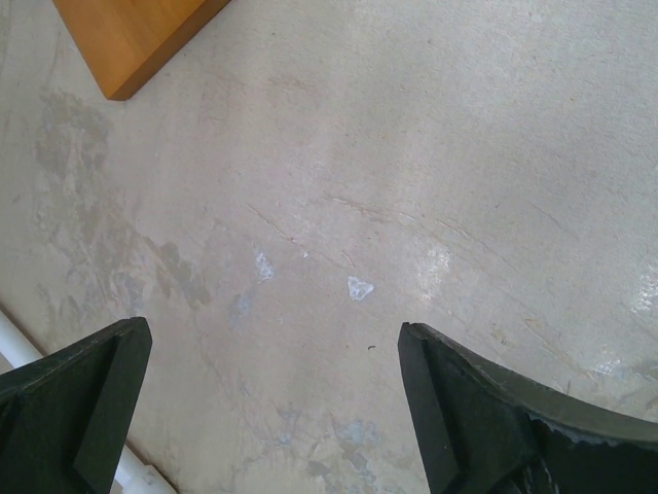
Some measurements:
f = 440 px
[request] How far into the scene is point x=479, y=332, counting from the camera (cm)?
[reply] 26.8 cm
[request] How far into the scene is point x=408, y=109, counting from the camera (cm)?
[reply] 25.1 cm
[request] How far into the scene is point x=360, y=175, counting from the camera (cm)?
[reply] 27.0 cm
[request] How far into the scene is point x=315, y=312, counting from the camera (cm)?
[reply] 30.4 cm
[request] How far into the scene is point x=571, y=272, counting from the camera (cm)?
[reply] 24.3 cm
[request] How far into the scene is point x=648, y=336, counting from the camera (cm)?
[reply] 23.7 cm
